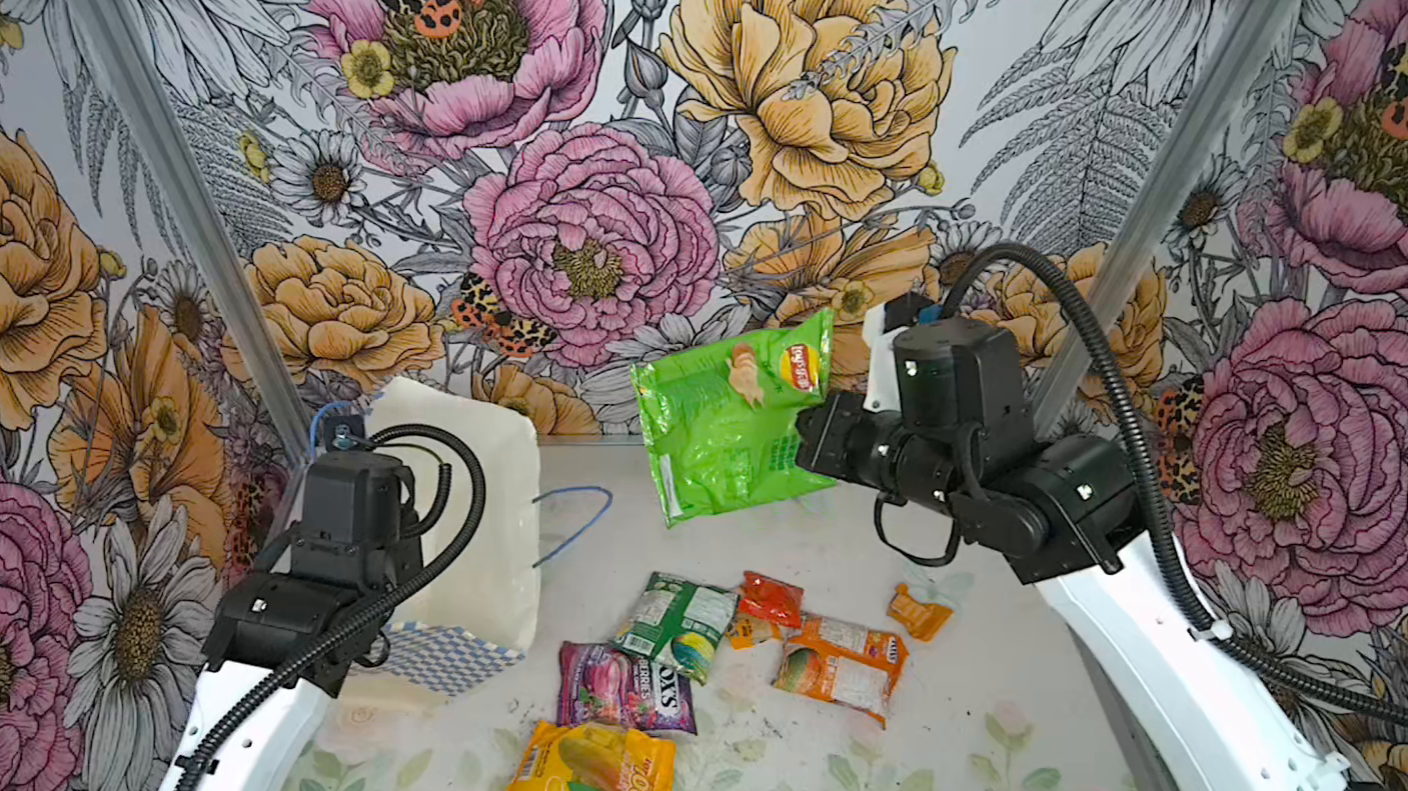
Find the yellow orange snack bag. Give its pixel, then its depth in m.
(598, 790), 0.814 m
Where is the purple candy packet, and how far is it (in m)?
(597, 685), 0.924 m
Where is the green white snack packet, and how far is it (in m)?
(674, 621), 0.974 m
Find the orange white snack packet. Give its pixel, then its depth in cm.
(836, 661), 94.0 cm
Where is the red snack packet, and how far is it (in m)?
(764, 597), 1.006 m
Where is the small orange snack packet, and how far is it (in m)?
(924, 620), 1.012 m
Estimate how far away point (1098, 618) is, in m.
0.433
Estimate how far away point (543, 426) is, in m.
1.252
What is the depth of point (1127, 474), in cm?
43.1
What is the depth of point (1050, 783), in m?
0.889
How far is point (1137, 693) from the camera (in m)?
0.431
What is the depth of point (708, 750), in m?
0.908
